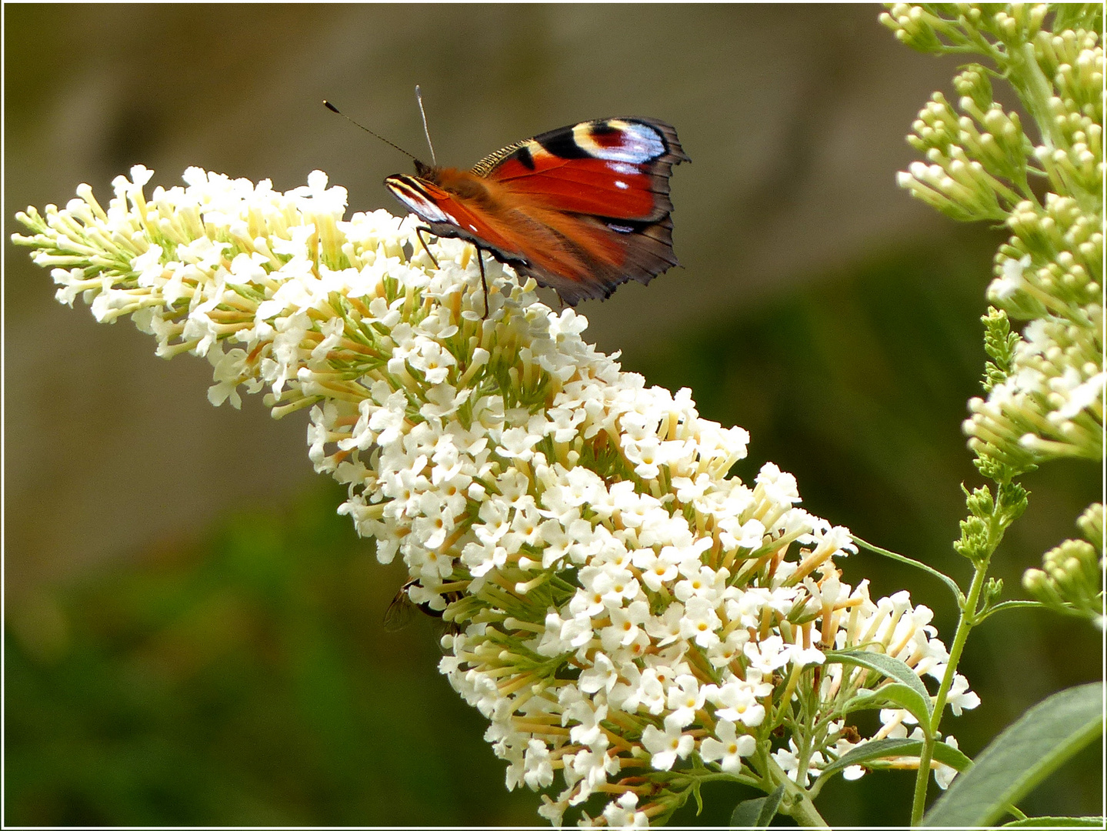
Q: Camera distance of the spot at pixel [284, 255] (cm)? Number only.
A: 21.7
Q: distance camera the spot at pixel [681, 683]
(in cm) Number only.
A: 19.3
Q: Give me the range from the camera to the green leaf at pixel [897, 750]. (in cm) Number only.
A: 19.7
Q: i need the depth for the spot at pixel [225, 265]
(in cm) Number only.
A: 21.7
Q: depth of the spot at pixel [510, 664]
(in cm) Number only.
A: 20.8
